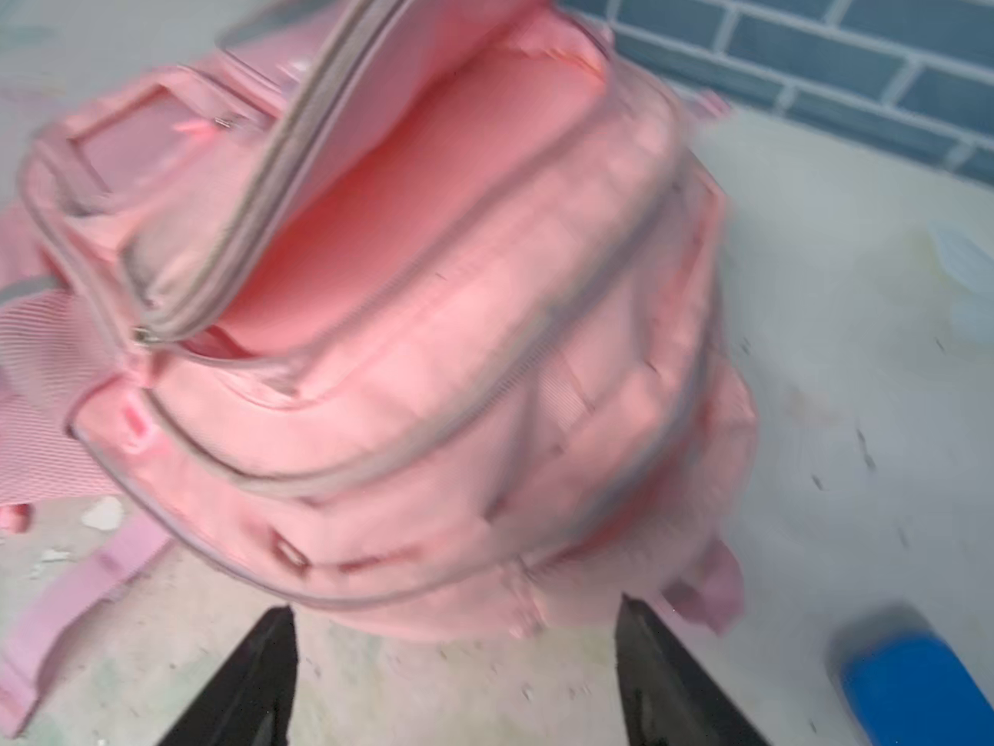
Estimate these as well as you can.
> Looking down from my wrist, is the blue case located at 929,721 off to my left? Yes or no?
no
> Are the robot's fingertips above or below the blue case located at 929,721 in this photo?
above
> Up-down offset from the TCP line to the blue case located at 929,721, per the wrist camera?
down by 0.142 metres
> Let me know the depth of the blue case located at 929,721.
about 0.213 metres
